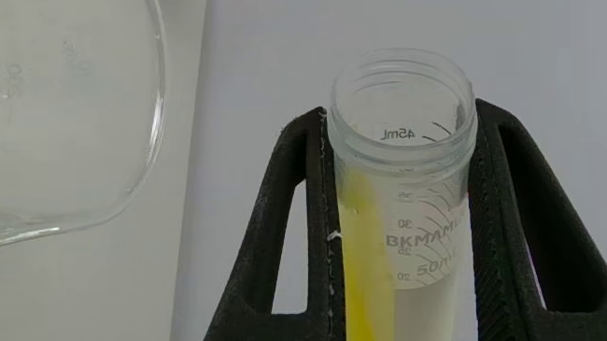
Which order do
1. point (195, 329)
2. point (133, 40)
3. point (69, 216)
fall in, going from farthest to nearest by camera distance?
point (195, 329), point (133, 40), point (69, 216)

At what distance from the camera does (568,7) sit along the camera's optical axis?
1.266ft

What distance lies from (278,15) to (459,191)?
1.143 ft

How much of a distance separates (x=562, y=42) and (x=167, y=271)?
29.3cm

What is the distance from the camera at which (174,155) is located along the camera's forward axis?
15.86 inches

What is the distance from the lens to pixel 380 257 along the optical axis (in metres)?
0.126

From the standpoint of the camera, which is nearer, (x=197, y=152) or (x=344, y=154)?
(x=344, y=154)

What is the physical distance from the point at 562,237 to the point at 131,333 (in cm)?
30.2

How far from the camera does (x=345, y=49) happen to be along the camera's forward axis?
0.422 meters

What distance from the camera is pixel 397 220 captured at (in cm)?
11.9

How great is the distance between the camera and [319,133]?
0.123m

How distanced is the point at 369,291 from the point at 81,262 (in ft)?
0.710

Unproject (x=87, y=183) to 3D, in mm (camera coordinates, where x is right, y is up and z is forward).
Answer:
(-107, -6, 313)

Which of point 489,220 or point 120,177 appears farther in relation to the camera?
point 120,177

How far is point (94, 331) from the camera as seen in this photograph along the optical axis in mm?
318

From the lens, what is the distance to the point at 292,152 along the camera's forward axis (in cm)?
12.2

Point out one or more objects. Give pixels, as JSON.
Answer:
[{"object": "clear test tube", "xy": [401, 219]}]

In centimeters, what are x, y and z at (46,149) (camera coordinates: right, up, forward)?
(-11.6, 1.0, 28.5)
